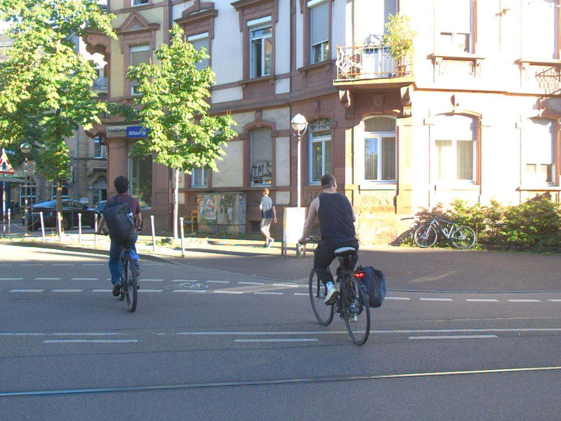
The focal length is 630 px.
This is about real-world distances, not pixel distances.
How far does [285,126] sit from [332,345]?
15938mm

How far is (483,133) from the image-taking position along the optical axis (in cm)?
1908

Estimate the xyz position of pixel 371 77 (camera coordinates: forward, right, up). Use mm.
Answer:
(18250, 2636, 3661)

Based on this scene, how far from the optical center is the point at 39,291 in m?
11.1

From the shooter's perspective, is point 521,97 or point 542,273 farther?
point 521,97

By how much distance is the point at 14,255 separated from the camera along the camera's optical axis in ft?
60.8

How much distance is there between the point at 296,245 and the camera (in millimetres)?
16365

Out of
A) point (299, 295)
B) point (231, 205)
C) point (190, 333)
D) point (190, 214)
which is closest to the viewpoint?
point (190, 333)

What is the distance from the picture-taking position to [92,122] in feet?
75.2

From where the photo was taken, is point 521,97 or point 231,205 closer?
point 521,97

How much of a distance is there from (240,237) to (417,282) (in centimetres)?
1081

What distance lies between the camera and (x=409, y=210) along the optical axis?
18.8 meters

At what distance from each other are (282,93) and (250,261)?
7827 mm

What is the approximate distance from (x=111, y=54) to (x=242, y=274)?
54.4 ft

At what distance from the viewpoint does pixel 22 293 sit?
10.8m

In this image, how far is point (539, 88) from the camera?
63.8 ft

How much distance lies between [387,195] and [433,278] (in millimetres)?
5779

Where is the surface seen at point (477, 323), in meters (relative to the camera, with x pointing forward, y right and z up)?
(8.01, 2.50, -1.36)

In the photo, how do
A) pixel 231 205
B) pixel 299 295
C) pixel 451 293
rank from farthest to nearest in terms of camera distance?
pixel 231 205 > pixel 451 293 > pixel 299 295

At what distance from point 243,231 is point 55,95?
825 centimetres

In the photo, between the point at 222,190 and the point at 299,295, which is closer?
the point at 299,295

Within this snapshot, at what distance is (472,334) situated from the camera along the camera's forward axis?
7.22 m

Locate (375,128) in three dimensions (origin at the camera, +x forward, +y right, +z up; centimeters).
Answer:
(1958, 295, 241)
